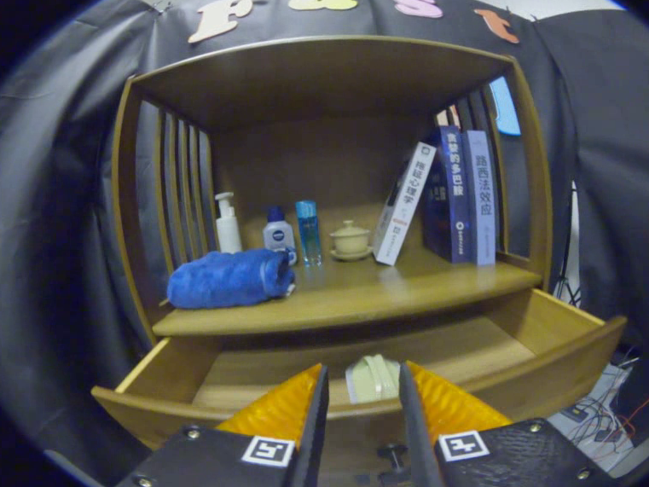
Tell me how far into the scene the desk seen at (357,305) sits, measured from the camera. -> About 31.9 centimeters.
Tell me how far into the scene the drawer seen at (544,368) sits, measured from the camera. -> About 15.5 centimeters.
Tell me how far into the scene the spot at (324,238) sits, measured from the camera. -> About 65.0 centimeters.
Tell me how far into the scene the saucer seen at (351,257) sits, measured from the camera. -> About 54.7 centimeters.
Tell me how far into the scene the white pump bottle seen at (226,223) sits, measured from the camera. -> About 54.1 centimeters.
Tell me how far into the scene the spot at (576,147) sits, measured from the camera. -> About 74.2 centimeters.
